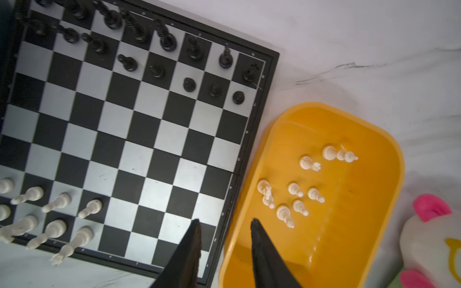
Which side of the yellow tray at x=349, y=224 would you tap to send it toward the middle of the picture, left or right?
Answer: right
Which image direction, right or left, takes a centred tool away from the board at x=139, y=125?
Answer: right
